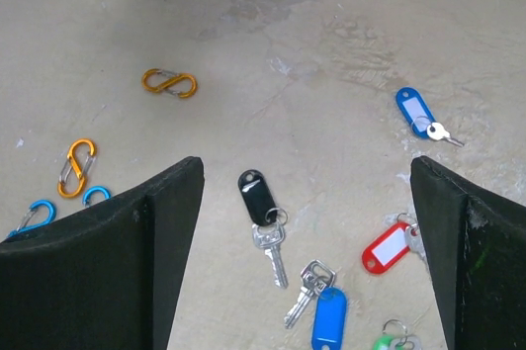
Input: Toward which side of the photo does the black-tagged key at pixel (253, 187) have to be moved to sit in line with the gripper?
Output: right
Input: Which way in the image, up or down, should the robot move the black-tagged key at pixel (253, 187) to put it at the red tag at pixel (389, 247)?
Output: down
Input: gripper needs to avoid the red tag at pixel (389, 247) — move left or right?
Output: left
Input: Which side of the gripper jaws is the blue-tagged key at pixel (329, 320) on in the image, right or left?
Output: right
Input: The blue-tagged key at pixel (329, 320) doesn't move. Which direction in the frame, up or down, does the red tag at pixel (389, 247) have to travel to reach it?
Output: down
